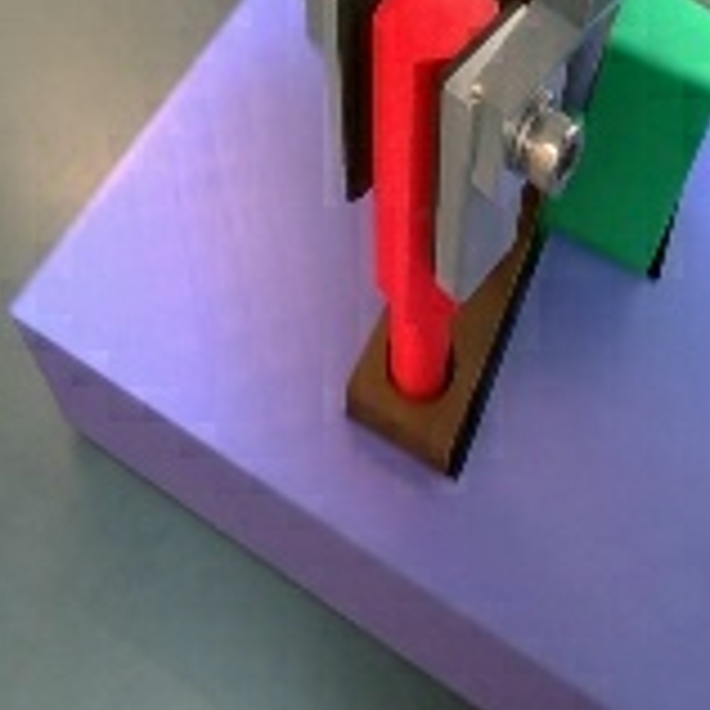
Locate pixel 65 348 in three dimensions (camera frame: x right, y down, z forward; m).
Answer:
(-0.081, -0.001, 0.200)

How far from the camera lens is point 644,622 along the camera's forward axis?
16.7 centimetres

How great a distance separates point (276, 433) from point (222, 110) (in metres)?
0.10

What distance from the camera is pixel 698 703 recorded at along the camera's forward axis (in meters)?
0.16

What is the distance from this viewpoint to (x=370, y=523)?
0.18 meters

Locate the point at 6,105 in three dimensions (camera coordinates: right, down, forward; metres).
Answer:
(-0.155, -0.084, 0.317)

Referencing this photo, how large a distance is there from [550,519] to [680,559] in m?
0.03

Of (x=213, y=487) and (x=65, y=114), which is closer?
(x=213, y=487)

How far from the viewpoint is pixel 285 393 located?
19.4 centimetres

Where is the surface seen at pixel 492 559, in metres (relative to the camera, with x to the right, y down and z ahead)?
(0.034, 0.038, 0.174)

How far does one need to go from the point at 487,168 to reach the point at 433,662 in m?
0.12

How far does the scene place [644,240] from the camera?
0.20 m

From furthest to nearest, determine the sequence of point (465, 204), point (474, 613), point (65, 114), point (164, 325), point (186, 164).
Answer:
1. point (65, 114)
2. point (186, 164)
3. point (164, 325)
4. point (474, 613)
5. point (465, 204)

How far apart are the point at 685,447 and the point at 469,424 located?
0.06 metres

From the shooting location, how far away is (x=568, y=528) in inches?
6.97

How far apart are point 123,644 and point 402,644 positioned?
0.09m

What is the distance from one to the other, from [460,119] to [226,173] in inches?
5.00

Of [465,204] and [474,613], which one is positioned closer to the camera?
[465,204]

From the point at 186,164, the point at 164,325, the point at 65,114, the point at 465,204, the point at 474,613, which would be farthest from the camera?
the point at 65,114

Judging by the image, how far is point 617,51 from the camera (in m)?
0.17

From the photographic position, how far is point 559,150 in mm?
111

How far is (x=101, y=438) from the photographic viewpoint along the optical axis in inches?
9.26

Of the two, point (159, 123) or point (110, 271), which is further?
point (159, 123)
